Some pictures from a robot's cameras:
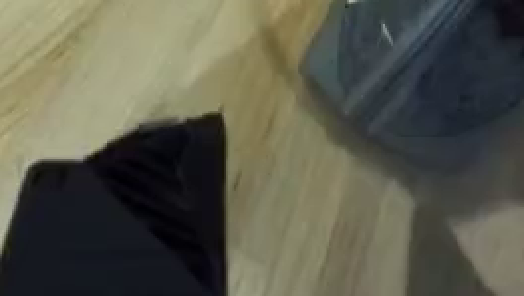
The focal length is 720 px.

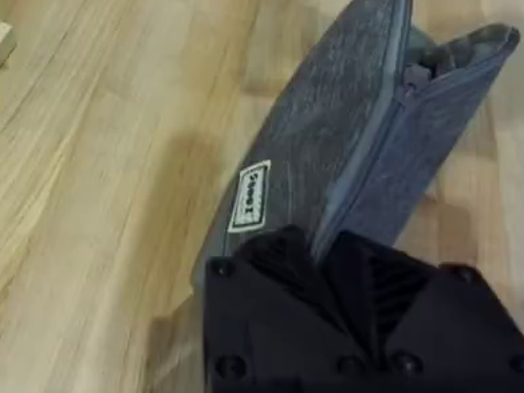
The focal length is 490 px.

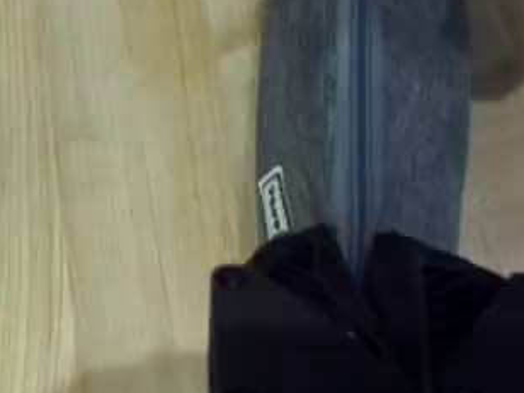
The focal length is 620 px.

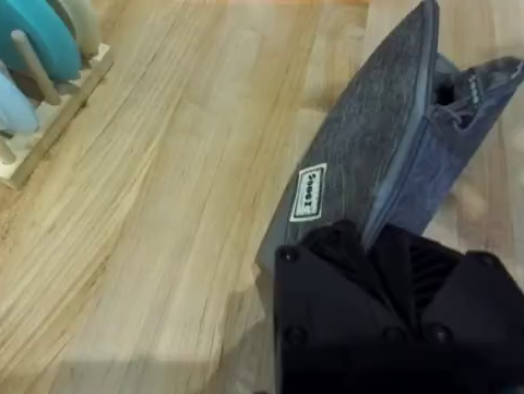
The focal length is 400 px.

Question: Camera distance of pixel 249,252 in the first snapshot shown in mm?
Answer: 264

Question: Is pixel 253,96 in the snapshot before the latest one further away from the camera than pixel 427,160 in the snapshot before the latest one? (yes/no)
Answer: yes

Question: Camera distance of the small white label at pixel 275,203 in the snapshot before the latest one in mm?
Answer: 239

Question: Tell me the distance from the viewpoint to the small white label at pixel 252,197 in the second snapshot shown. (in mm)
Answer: 232

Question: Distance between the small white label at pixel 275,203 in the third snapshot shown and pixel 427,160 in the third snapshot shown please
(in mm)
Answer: 57

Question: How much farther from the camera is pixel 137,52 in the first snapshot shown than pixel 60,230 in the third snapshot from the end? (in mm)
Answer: 39

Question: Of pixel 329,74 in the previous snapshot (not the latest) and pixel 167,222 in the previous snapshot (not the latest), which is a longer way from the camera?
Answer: pixel 167,222 in the previous snapshot (not the latest)

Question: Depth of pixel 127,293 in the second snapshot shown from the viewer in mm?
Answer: 244

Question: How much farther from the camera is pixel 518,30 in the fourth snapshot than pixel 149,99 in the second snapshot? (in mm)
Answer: 118

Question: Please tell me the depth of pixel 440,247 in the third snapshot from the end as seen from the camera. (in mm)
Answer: 309

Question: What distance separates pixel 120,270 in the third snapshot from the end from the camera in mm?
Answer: 249

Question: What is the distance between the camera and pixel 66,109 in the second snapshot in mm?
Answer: 288

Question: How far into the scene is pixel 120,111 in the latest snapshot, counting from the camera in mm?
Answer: 296

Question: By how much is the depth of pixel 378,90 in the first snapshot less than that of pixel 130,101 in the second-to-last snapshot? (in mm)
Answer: 53

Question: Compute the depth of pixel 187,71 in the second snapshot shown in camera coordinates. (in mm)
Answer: 327

